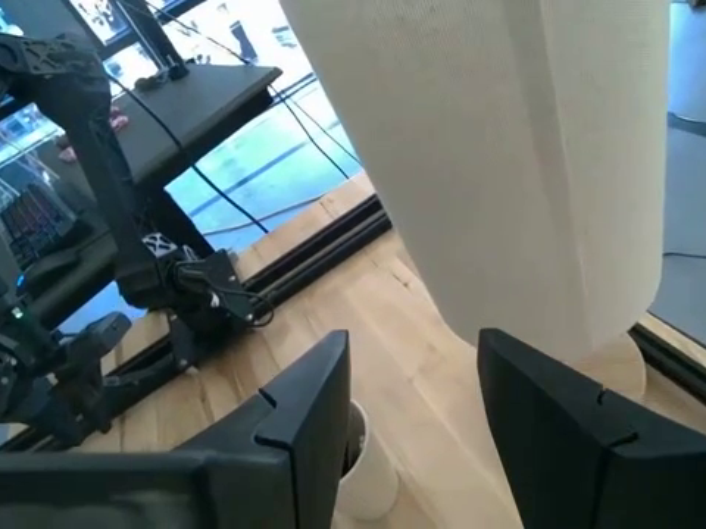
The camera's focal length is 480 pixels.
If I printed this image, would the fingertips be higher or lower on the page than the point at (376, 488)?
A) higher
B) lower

A

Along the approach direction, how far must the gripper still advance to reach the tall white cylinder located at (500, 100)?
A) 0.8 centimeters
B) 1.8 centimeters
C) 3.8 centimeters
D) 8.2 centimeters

D

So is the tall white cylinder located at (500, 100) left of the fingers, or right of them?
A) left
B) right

B

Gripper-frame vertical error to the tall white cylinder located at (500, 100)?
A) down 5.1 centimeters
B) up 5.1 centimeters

B

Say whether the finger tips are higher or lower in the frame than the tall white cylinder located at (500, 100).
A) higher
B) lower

B

